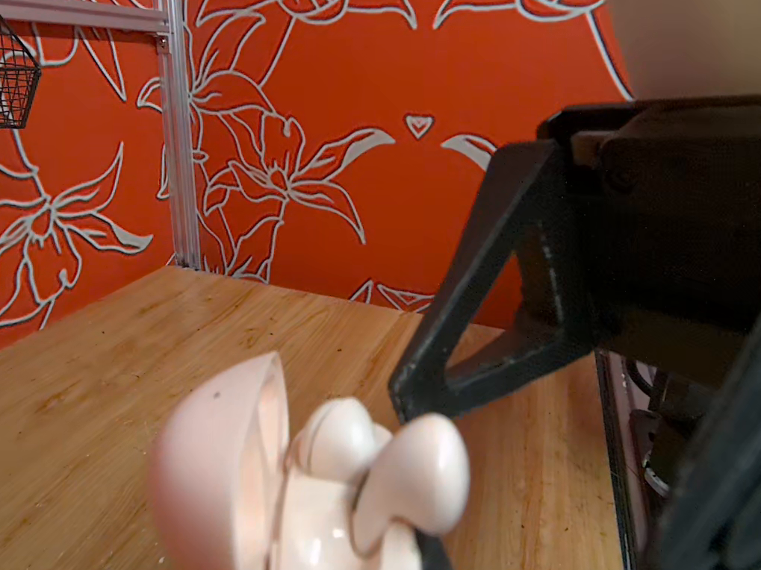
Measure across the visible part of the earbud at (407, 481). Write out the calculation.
Real size ≈ 1.8 cm
Opposite edges: (359, 496), (468, 464)
Apparent size = √((468 - 359)² + (496 - 464)²) = 114 px
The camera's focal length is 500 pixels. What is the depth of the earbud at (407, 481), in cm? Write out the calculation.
Depth = focal length × real size / apparent size = 500 × 1.8 / 114 = 7.9 cm
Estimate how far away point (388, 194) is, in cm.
81.2
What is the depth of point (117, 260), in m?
0.84
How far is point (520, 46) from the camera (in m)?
0.68
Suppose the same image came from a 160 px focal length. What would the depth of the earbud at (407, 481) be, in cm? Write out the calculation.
Depth = focal length × real size / apparent size = 160 × 1.8 / 114 = 2.5 cm
